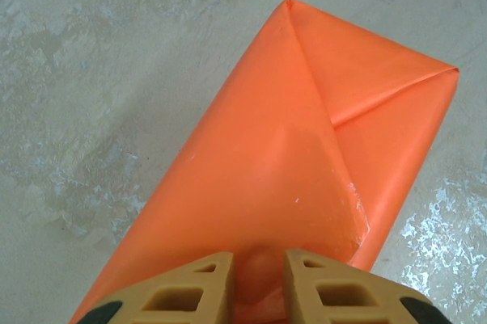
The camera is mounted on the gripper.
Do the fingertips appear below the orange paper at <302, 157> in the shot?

Yes.

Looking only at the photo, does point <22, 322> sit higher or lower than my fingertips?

In the photo, point <22, 322> appears lower than the fingertips.

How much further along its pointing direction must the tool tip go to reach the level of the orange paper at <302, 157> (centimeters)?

The orange paper at <302, 157> is 1.3 cm ahead.

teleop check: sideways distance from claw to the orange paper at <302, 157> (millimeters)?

I'd say 13 mm right.

